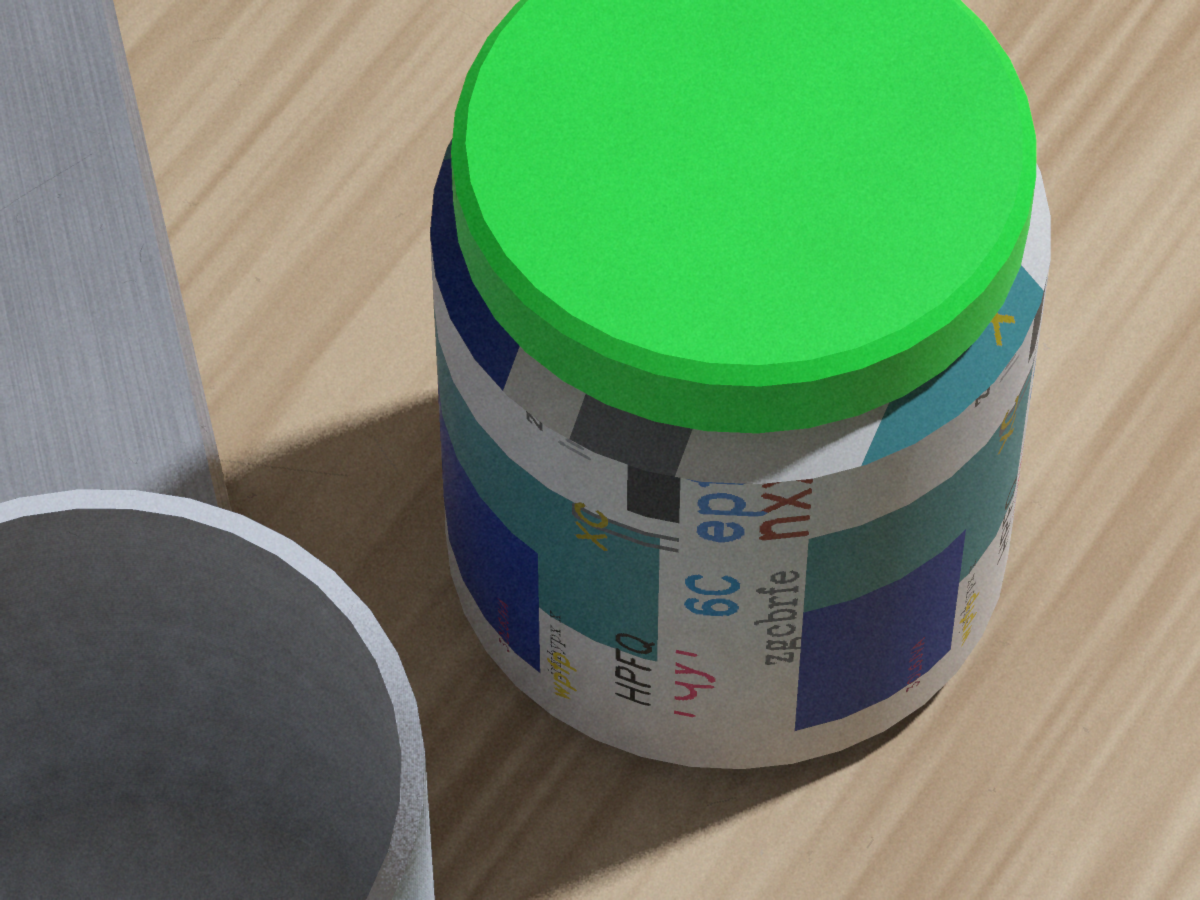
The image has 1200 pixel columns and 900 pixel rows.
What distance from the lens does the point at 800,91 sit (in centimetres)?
60.6

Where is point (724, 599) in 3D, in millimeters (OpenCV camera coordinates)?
(17, 21, 620)

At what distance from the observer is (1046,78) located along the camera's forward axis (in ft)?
2.421

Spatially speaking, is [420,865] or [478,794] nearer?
[420,865]

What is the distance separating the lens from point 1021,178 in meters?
0.598

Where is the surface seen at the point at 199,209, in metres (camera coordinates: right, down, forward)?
(-0.065, -0.039, 0.723)

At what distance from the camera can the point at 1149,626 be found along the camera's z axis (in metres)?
0.680

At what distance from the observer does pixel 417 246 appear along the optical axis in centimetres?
71.9

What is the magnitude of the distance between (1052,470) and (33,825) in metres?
0.167

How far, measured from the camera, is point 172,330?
0.695m

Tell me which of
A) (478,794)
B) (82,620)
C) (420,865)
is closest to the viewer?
(420,865)

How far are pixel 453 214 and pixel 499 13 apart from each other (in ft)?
0.447

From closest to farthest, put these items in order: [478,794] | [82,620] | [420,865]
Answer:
[420,865] < [82,620] < [478,794]

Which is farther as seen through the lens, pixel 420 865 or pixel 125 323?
pixel 125 323

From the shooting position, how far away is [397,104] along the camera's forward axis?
73.5 cm

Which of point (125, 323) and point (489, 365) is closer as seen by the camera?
point (489, 365)

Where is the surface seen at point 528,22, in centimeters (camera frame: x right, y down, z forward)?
(-1.0, -5.9, 61.3)

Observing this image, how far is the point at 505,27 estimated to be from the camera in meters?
0.612

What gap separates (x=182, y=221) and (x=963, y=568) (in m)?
0.154

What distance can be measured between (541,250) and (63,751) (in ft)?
0.364

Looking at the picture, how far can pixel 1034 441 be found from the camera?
2.291 ft

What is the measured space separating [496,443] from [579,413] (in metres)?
0.022

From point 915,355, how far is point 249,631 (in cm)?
9.9
